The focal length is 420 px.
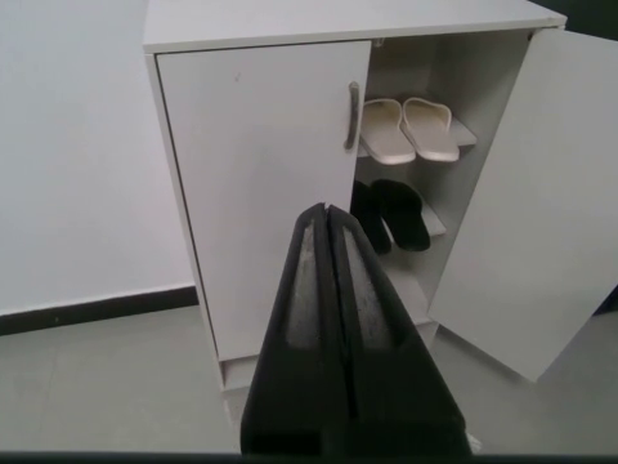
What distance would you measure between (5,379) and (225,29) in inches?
42.39

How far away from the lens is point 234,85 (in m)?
0.537

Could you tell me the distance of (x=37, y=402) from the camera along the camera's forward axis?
1.014 meters

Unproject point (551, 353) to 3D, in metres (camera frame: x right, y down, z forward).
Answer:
(0.492, 0.248, 0.868)

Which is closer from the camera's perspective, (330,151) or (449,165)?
(330,151)

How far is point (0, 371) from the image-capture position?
3.480 feet

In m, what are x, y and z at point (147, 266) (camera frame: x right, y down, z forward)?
(-0.436, 0.092, 1.114)

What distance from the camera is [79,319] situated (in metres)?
1.160

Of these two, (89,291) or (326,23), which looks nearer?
(326,23)

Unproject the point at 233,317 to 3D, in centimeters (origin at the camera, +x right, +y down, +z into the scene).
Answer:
(-15.6, 17.6, 85.6)

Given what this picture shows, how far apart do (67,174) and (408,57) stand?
0.777m

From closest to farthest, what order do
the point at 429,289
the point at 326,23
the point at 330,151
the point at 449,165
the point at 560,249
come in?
the point at 326,23 < the point at 330,151 < the point at 560,249 < the point at 449,165 < the point at 429,289

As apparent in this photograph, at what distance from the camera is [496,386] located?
113.1 cm

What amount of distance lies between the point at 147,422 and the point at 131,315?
320 mm

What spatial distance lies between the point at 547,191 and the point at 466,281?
27.7 centimetres

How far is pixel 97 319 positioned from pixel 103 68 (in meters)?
0.722

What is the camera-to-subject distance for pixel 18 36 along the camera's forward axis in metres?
0.708

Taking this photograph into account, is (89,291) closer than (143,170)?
No

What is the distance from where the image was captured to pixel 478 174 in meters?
0.811

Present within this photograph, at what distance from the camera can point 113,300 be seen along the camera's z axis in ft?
3.775

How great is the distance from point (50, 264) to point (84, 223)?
16.5cm

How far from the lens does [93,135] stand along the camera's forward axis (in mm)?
849

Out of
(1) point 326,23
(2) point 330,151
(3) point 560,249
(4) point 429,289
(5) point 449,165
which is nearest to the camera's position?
(1) point 326,23
